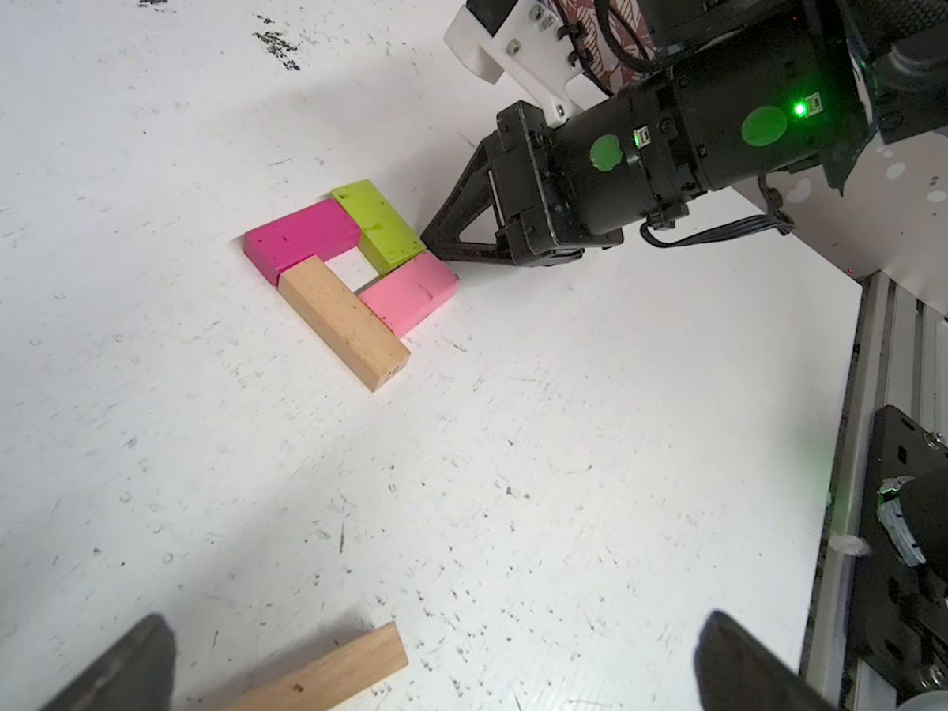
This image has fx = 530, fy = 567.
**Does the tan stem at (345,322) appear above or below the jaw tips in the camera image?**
above

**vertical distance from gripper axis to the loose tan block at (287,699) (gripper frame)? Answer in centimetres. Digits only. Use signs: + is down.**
+8.9

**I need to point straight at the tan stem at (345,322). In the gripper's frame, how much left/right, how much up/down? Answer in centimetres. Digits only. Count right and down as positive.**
-4.4, +3.1

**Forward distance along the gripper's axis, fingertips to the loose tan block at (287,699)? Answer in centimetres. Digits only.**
4.2

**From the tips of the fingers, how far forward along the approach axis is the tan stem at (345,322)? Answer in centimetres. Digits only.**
18.6

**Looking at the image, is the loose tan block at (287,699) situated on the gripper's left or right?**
left

